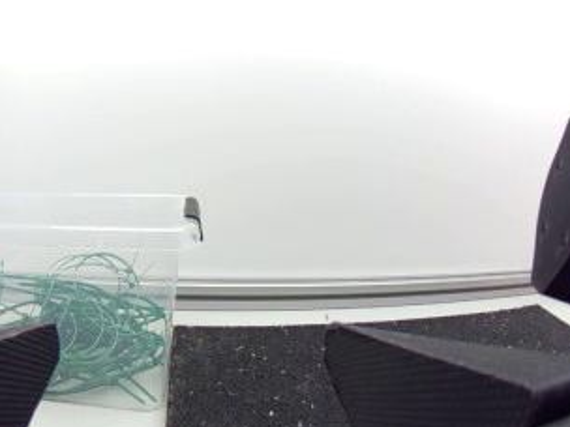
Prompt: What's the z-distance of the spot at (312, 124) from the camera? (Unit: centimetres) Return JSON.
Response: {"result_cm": 62.8}

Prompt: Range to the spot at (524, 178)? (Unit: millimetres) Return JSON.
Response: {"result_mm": 745}

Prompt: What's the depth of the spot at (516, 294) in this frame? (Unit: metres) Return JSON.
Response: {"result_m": 0.730}

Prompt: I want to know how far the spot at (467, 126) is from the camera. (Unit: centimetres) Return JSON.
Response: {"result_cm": 69.3}

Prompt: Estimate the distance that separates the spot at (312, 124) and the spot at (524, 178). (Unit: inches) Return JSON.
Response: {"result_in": 17.9}

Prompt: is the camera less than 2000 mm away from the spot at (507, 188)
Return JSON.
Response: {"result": true}

